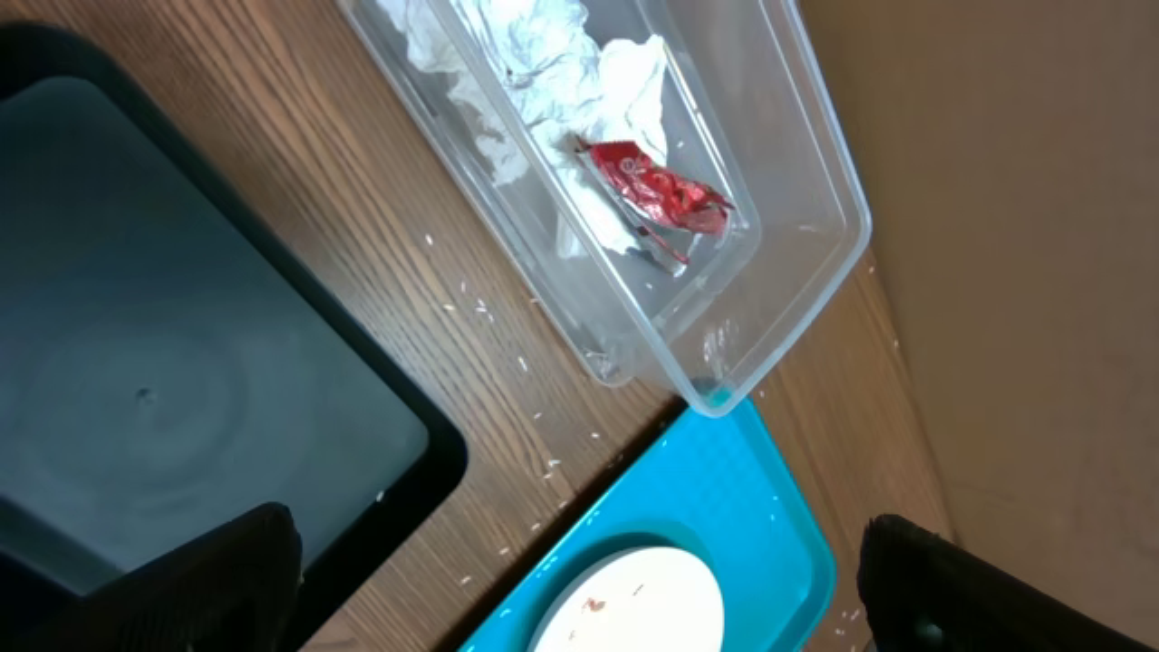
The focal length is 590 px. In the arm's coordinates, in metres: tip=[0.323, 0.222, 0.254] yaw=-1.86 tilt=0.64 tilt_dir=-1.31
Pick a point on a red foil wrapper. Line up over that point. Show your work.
Red foil wrapper: pixel (674, 200)
Spot straight below the gripper: (316, 332)
Offset right in the picture ≈ 0.219 m
Offset up in the picture ≈ 0.078 m
Picture right, in the arm's axes = (cos(yaw), sin(yaw)) = (cos(-1.86), sin(-1.86)) = (-0.285, -0.958)
Picture up, in the arm's axes = (-sin(yaw), cos(yaw)) = (0.958, -0.285)
Move = offset right × picture right + offset up × picture up = 0.219 × (-0.285, -0.958) + 0.078 × (0.958, -0.285) = (0.012, -0.232) m
Goal = tip + move = (0.323, 0.222) + (0.012, -0.232) = (0.335, -0.010) m
Distance to move = √(0.012² + (-0.232)²) = 0.232 m
Lined up to begin with (within 0.02 m)? 0.232 ≥ 0.02, so no
